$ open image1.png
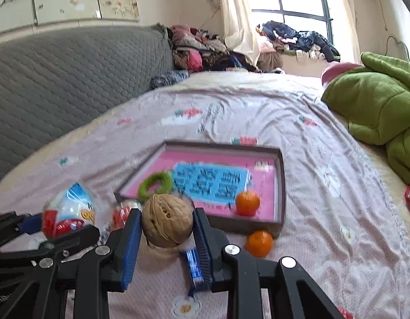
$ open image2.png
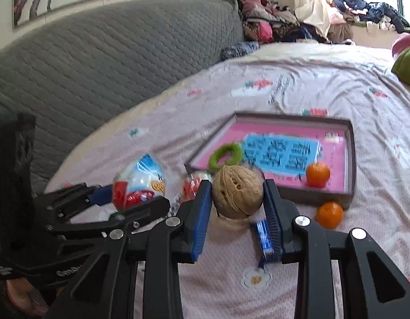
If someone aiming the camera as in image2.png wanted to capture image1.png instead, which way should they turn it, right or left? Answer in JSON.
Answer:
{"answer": "right"}
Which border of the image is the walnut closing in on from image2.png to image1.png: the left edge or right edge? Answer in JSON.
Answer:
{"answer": "left edge"}
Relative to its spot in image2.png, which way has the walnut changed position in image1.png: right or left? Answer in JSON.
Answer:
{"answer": "left"}
